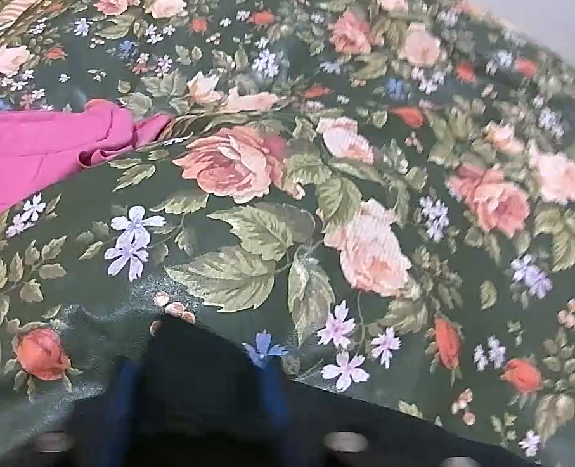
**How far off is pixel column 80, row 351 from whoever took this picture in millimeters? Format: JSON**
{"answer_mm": 102}

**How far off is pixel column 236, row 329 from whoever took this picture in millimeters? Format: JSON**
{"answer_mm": 117}

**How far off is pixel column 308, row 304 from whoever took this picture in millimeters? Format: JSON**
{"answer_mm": 129}

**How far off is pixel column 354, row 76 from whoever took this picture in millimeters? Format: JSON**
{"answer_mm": 323}

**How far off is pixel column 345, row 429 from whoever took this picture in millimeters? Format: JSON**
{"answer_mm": 79}

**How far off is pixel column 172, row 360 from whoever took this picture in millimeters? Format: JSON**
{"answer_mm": 106}

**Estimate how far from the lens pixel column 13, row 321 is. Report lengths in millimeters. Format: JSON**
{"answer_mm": 103}

